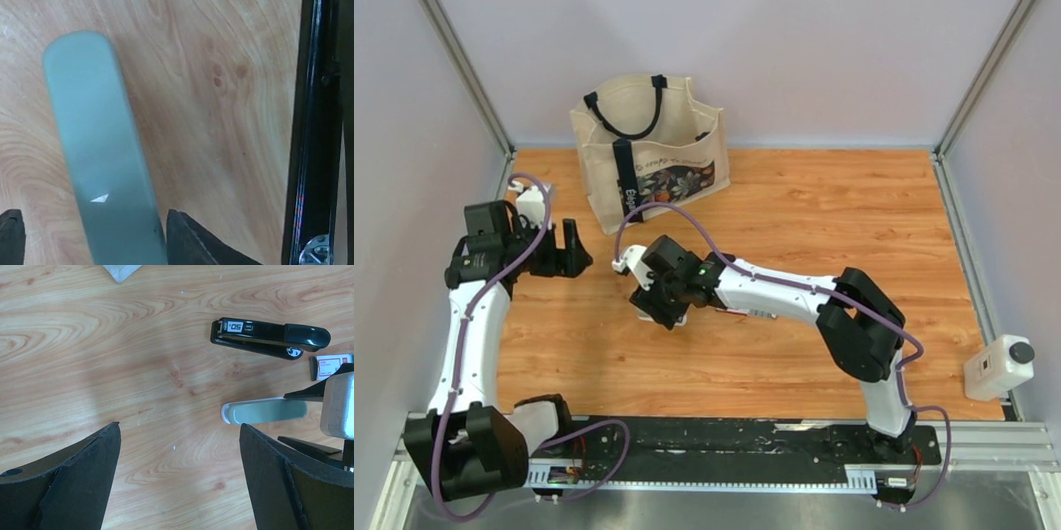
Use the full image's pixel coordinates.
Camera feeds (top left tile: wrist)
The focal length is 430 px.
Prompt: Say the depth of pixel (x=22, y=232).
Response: about 13.7 cm

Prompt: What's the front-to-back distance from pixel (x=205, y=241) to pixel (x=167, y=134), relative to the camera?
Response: about 9.2 cm

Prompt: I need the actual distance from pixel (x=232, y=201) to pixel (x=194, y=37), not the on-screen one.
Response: about 7.9 cm

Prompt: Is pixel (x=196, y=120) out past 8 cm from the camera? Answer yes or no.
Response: yes

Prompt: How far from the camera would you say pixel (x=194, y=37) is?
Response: about 19.5 cm

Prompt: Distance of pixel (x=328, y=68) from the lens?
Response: about 19.4 cm

